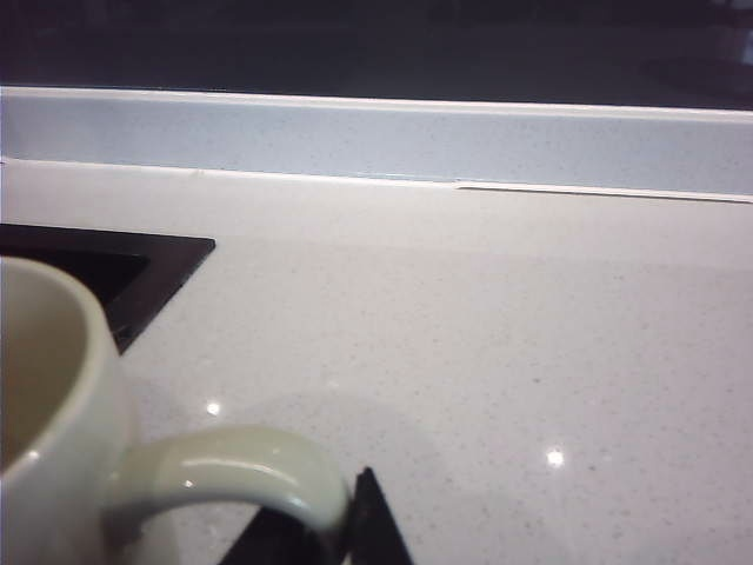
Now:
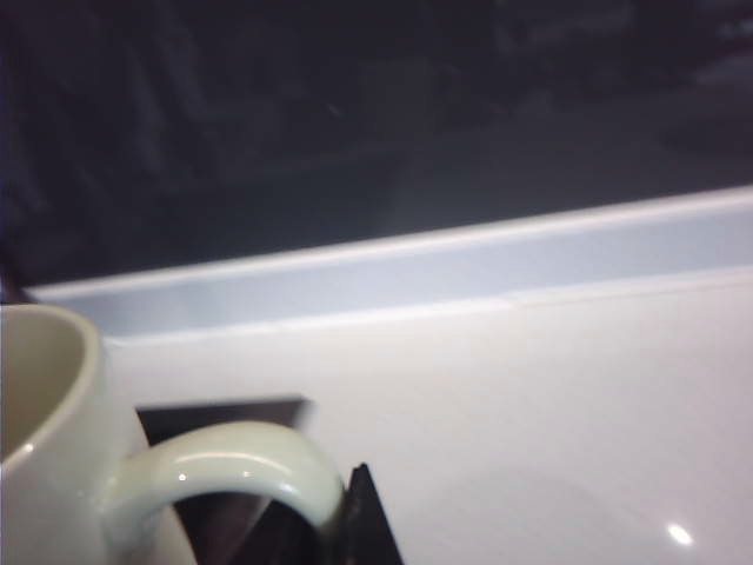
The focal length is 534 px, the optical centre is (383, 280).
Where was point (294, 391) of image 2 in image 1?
[199, 237]
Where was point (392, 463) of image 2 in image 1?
[295, 321]
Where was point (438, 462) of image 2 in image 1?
[346, 327]
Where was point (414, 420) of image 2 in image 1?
[329, 285]
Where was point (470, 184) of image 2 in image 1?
[441, 44]
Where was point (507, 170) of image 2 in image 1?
[486, 35]
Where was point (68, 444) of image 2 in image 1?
on the gripper
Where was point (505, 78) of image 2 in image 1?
out of view
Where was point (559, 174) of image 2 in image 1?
[541, 53]
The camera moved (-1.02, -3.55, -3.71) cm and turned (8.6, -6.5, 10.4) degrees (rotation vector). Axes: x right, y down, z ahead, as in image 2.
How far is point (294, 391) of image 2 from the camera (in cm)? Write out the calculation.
In image 1: (199, 237)
Lens distortion: small
Corrected for the turn = (199, 237) rotated by (-8.6, 6.5, -10.4) degrees = (266, 345)
Parallax in y = 345 − 391 = -46 px
Pixels from centre = 345 − 280 = 65 px
Depth = (focal length × move down − pixels from centre × move ahead) ÷ parallax = (534 × (-3.55) − 65 × (-3.71)) ÷ (-46) = (-1895.7 − (-241.15)) ÷ (-46) = -1654.55 ÷ (-46) = 36.0 cm
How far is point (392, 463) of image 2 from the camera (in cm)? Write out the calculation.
In image 1: (295, 321)
Lens distortion: small
Corrected for the turn = (295, 321) rotated by (-8.6, 6.5, -10.4) degrees = (371, 412)
Parallax in y = 412 − 463 = -51 px
Pixels from centre = 412 − 280 = 132 px
Depth = (focal length × move down − pixels from centre × move ahead) ÷ parallax = (534 × (-3.55) − 132 × (-3.71)) ÷ (-51) = (-1895.7 − (-489.72)) ÷ (-51) = -1405.98 ÷ (-51) = 27.6 cm
